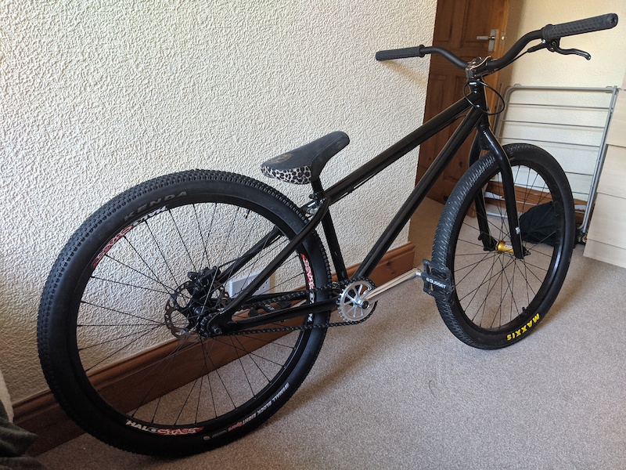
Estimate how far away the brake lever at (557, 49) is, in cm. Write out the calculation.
Edges: (526, 49), (591, 57)
Physical span ≈ 15.3 cm
Span in pixels = sqrt((591 - 526)^2 + (57 - 49)^2) = 65 px
Focal length ≈ 490 px
Depth = focal length * physical span / span in pixels = 490 * 15.3 / 65 = 115.3 cm
